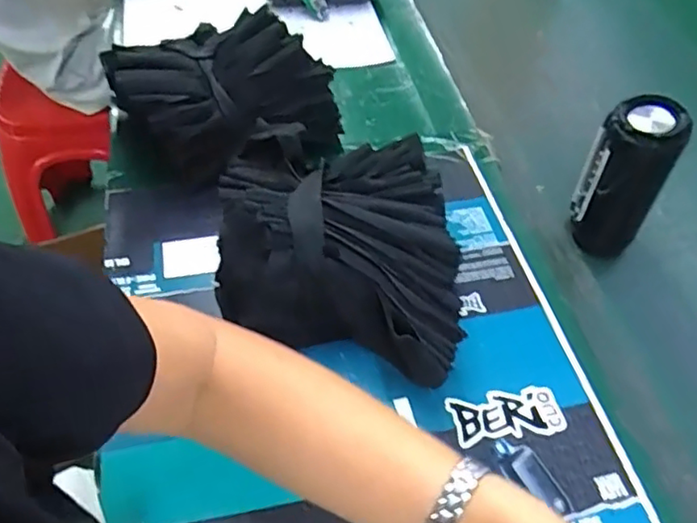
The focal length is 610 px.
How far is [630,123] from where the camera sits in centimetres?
48.6

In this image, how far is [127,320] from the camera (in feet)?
0.954

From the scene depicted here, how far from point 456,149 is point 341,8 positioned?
0.899ft

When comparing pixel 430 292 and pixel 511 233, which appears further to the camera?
pixel 511 233

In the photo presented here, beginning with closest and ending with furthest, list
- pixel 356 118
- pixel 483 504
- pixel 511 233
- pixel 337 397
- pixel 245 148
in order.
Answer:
pixel 483 504 → pixel 337 397 → pixel 245 148 → pixel 511 233 → pixel 356 118

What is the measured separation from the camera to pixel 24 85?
0.991 m

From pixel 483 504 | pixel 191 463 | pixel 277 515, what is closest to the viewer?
pixel 483 504

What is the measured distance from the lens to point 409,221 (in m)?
0.447

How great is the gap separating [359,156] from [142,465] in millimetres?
288

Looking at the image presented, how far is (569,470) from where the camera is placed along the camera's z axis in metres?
0.439

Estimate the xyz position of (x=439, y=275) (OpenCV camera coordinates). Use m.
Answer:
(0.065, 0.010, 0.437)

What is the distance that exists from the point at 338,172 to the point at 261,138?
78 millimetres

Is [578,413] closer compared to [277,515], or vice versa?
[277,515]

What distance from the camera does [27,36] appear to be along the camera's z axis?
2.935 feet

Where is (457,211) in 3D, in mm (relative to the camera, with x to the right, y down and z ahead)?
(104, -48, 584)

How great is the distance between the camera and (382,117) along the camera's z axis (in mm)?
674

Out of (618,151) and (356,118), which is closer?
(618,151)

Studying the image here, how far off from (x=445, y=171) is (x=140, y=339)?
0.411m

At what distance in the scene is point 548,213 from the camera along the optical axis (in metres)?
0.596

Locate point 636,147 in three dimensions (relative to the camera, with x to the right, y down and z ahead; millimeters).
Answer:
(222, -88, 475)

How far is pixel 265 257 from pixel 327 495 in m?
0.176

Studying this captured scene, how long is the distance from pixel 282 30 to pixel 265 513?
434mm

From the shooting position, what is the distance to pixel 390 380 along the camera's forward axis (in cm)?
47.5
